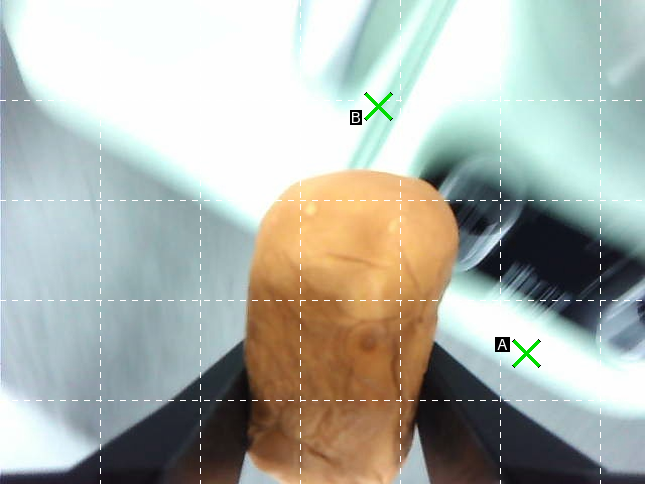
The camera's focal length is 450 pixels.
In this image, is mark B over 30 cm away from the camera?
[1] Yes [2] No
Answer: 2
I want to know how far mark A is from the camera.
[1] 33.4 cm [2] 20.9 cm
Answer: 2
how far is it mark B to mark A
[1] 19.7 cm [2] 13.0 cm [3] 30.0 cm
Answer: 2
